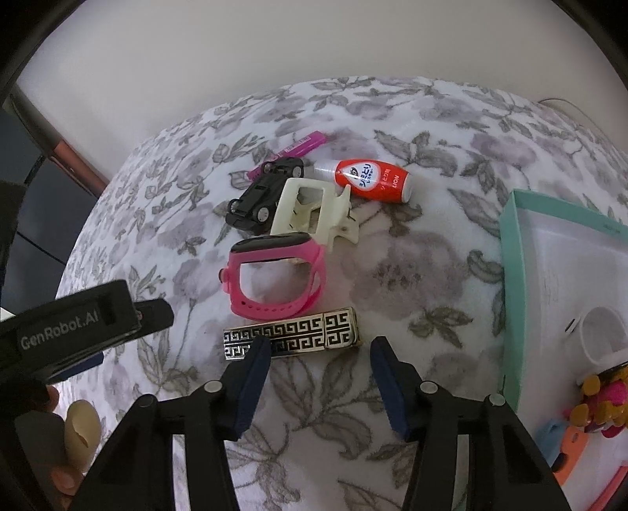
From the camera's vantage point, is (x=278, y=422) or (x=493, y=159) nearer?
(x=278, y=422)

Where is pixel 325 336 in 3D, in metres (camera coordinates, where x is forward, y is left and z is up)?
(0.118, -0.003, -0.029)

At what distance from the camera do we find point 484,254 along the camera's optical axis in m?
0.123

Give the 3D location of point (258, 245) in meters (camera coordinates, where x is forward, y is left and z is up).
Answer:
(0.121, 0.030, 0.016)

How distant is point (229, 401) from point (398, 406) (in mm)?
56

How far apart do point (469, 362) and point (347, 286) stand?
84mm

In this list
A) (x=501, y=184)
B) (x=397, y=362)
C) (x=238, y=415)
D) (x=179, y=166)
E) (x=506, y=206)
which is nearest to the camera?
(x=238, y=415)

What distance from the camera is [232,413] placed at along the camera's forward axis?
2.47 inches

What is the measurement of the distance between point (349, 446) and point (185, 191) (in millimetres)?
302

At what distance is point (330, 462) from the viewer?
0.104m

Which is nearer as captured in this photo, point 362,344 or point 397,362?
point 397,362

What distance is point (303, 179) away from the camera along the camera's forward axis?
15.1 centimetres

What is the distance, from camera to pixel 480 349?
4.12 inches

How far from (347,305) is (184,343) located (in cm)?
12.7

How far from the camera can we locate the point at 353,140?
0.628ft

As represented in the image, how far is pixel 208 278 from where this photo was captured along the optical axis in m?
0.178

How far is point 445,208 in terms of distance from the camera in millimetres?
142

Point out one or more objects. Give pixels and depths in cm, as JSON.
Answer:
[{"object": "red bottle", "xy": [373, 179], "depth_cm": 14.7}, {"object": "teal box", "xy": [510, 256], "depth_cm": 10.2}, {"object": "gold-and-black key-pattern bar", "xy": [291, 332], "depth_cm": 12.2}, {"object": "floral blanket", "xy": [393, 275], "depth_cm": 13.6}, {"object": "black toy car", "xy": [263, 193], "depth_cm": 16.1}, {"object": "pink watch", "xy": [275, 275], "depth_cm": 16.1}]
